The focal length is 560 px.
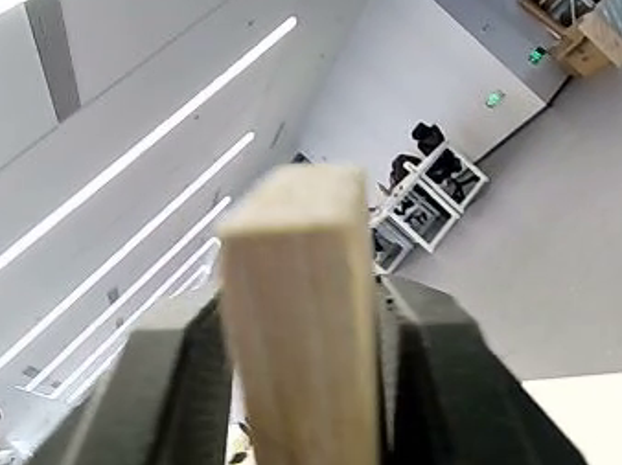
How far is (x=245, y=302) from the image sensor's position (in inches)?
2.66

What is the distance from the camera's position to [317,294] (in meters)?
0.067

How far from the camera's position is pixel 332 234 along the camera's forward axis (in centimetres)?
6.6

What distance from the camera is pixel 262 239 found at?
0.066 m

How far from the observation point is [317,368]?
2.72 inches

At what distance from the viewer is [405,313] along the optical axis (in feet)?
0.281

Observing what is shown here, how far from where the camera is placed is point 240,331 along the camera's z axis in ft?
0.225

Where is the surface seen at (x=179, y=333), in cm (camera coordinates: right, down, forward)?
(-1.9, 1.5, 8.1)

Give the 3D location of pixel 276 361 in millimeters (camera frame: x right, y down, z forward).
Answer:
(-4, 16, 69)

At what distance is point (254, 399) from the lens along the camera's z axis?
0.071 m

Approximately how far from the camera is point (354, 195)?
0.077 metres

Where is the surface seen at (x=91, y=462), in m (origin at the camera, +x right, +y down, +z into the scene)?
(-0.025, 0.026, 0.060)
